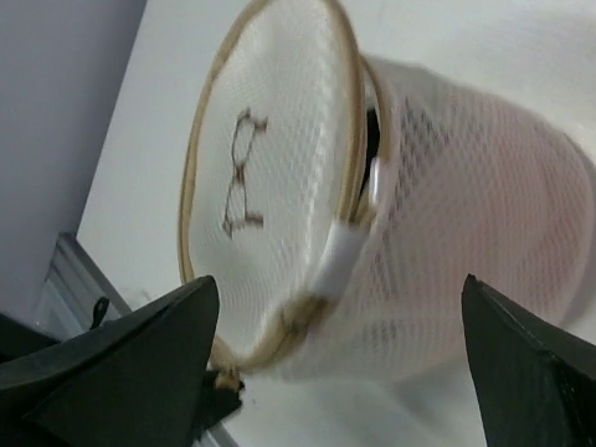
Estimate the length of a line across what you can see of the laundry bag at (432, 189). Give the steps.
Actual size ≈ 21.2 cm
Edge pixels: (185, 169), (592, 202)
Apparent size = √((592 − 185)² + (202 − 169)²) = 408 px
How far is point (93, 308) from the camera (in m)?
0.58
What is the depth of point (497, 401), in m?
0.11
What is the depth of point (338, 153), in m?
0.16
